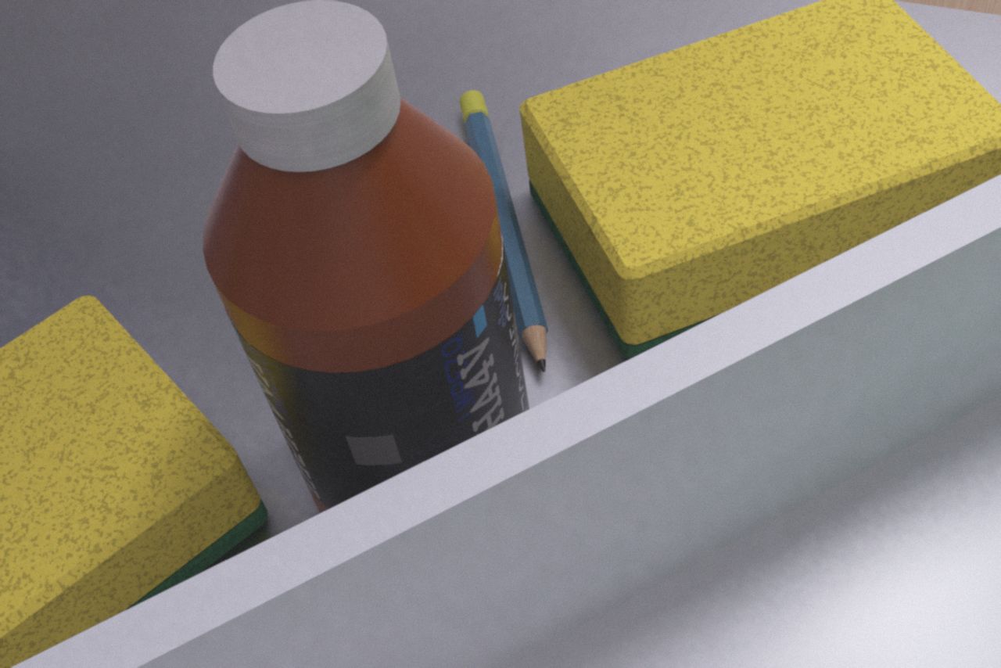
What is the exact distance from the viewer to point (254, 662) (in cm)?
20.6

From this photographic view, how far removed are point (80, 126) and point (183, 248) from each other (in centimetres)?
7.6

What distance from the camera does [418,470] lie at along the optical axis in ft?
0.679

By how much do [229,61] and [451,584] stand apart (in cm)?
10.3

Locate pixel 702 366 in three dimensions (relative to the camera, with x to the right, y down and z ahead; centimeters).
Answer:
(3.7, 0.6, 21.4)

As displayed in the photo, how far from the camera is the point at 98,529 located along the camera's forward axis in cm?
26.0

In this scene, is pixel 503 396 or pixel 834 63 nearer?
pixel 503 396

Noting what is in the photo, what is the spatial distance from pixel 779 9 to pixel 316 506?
0.230 m

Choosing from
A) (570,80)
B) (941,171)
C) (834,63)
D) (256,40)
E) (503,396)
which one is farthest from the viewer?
(570,80)

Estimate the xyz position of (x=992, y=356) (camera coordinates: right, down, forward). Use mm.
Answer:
(113, 5, 268)

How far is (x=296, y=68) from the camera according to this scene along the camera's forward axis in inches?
7.72

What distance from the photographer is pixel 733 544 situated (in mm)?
270

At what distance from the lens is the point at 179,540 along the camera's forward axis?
27.1cm

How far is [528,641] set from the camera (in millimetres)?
254

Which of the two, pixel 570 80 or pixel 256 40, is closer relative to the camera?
pixel 256 40

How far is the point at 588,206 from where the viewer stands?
0.297 metres

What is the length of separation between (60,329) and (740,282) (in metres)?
0.174

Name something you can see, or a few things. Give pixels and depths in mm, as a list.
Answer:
- pencil [510, 229]: 334 mm
- sponge [751, 159]: 301 mm
